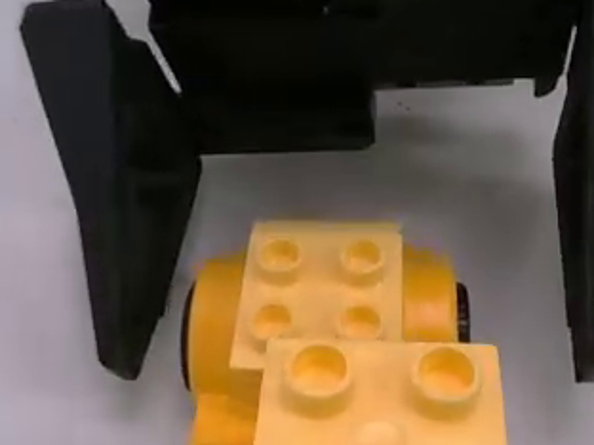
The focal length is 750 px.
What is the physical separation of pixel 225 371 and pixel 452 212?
0.302 feet

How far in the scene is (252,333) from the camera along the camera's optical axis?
13.8 cm

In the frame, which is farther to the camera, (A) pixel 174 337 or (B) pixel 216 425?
(A) pixel 174 337

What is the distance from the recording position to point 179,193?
198 mm

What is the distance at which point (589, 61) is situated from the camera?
0.473ft

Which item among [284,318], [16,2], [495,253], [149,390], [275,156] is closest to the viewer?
[284,318]

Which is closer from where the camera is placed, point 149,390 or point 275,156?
point 149,390

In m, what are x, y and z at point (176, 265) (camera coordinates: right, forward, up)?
(-0.030, 0.192, -0.011)

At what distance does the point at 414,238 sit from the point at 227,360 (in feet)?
0.253

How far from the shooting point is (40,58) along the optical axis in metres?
0.165

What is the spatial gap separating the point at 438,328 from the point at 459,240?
6.3 centimetres

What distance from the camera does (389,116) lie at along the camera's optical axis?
244 mm

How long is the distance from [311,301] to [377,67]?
0.242 ft

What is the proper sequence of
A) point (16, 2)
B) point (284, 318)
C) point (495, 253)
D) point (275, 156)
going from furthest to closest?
point (16, 2), point (275, 156), point (495, 253), point (284, 318)

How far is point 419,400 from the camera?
9.2cm

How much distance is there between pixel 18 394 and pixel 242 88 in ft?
0.311

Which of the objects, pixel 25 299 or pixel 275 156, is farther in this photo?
pixel 275 156

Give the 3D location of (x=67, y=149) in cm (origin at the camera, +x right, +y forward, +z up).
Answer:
(-4.7, 16.1, 1.5)

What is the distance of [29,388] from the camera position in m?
0.181

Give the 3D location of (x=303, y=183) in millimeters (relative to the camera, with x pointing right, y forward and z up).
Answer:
(2, 224, 11)

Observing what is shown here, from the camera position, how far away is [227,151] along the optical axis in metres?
0.216

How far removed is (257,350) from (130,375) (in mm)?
39

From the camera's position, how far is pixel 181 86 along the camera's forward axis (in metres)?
0.203
